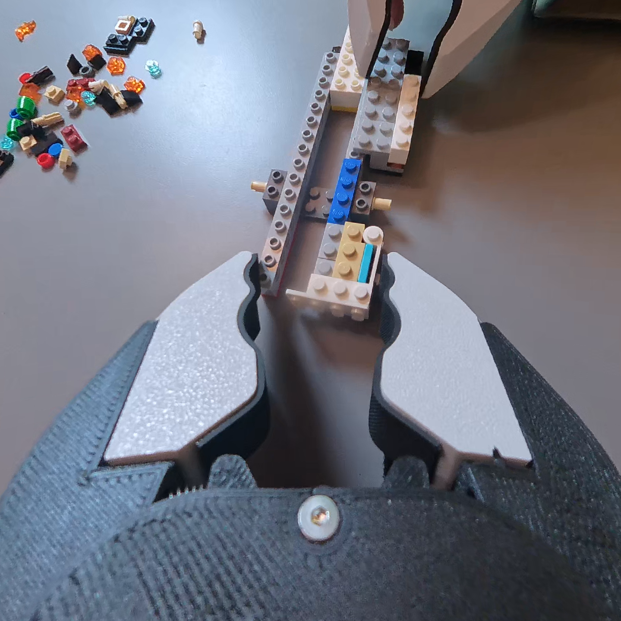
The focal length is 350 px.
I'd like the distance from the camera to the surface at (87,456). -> Looks like 6.5 cm.
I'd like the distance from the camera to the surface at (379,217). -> Looks like 15.5 cm.
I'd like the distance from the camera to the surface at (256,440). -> Looks like 8.0 cm.
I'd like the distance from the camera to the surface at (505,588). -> Looks like 4.6 cm.
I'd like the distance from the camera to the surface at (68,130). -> Looks like 18.9 cm.
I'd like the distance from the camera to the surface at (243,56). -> Looks like 19.2 cm.
